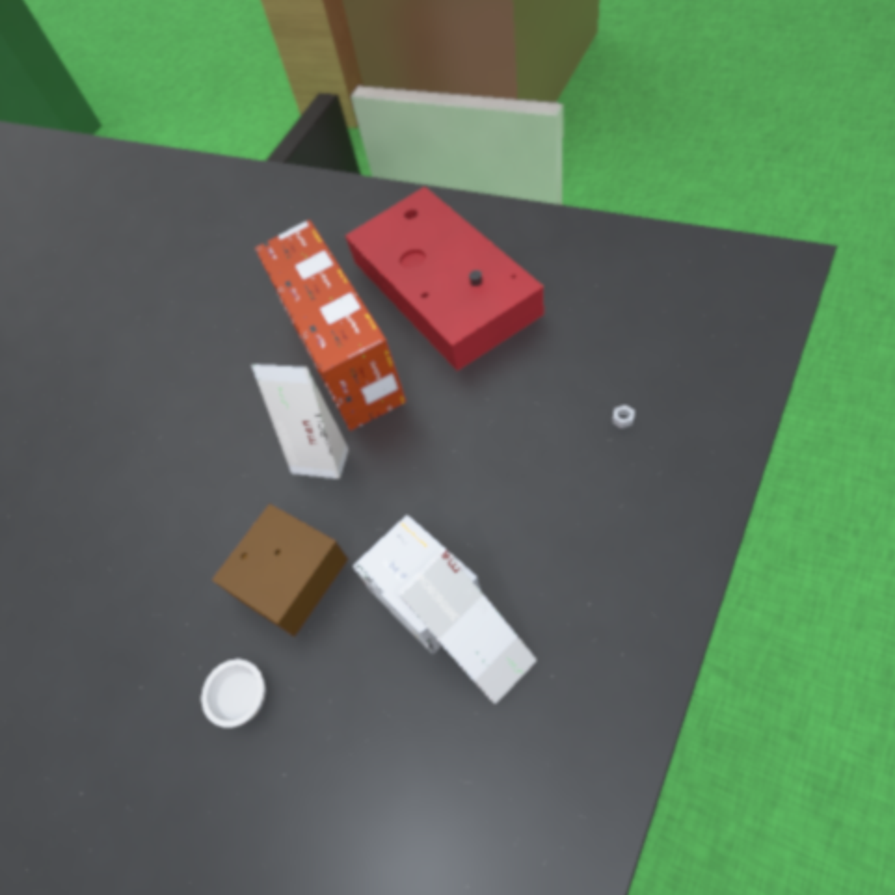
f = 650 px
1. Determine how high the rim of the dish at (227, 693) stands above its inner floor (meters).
0.012 m
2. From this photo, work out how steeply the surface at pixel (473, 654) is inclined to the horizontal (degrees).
46°
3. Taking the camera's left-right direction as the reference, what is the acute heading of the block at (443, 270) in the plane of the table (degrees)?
56°
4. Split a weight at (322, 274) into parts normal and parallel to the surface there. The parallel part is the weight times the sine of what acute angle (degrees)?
0°
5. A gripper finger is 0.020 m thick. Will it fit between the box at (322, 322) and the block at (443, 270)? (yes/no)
yes
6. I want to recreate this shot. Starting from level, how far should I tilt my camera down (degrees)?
57°
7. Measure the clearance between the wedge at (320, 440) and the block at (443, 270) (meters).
0.132 m
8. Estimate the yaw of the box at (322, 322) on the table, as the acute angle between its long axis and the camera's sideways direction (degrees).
63°
